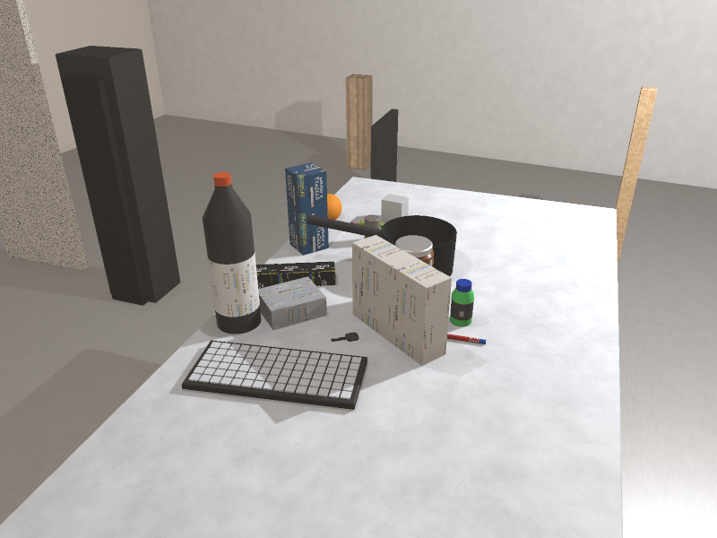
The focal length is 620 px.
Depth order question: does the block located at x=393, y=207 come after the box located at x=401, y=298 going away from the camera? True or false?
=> True.
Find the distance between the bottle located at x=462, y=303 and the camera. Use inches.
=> 47.4 inches.
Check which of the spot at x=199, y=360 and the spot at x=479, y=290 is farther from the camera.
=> The spot at x=479, y=290.
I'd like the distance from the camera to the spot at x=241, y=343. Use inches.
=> 45.7 inches.
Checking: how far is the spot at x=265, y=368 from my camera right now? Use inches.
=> 42.9 inches.
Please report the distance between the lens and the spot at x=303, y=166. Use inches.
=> 57.6 inches.
